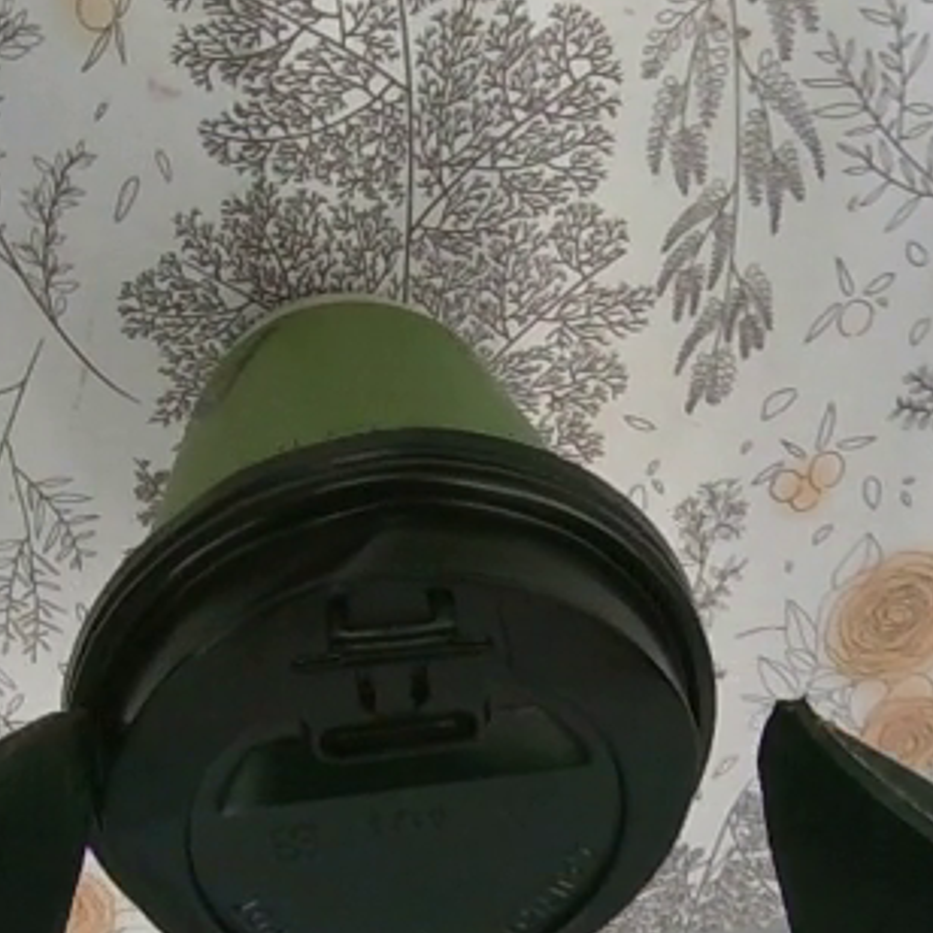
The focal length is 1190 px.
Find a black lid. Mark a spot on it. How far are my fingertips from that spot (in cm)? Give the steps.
Where the fingertips would meet: at (426, 724), depth ~ 14.9 cm
Black lid: at (392, 686), depth ~ 13.3 cm
Ahead = object depth - fingertip depth = 13.3 - 14.9 = -1.6 cm
Right of the fingertips ~ -0.4 cm
Down from the fingertips ~ -0.6 cm
Total distance = sqrt(ahead**2 + right**2 + down**2) = sqrt((-1.6)**2 + (-0.4)**2 + (-0.6)**2) = 1.8 cm
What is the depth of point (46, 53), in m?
0.211
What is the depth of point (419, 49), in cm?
21.9
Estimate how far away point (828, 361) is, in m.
0.263
